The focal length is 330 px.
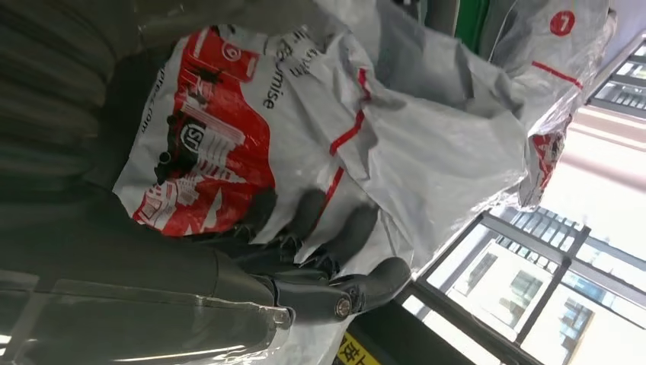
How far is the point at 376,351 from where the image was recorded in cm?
29.1

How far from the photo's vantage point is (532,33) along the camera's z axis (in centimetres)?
27.9

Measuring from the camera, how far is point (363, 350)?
293 mm

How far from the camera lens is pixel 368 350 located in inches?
11.51
